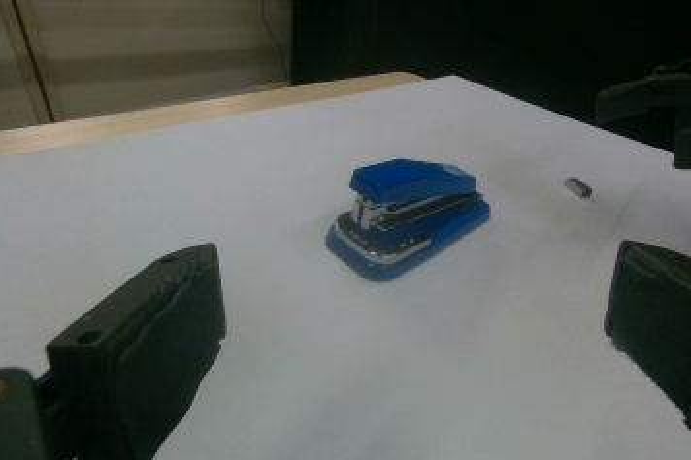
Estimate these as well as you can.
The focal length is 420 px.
<question>how long the stapler at column 420, row 206 in real life
I need it in centimeters. Round it.</question>
<answer>11</answer>
<question>Tell me the distance from the camera to the stapler at column 420, row 206. I need it in centimeters. Round it.</question>
<answer>29</answer>
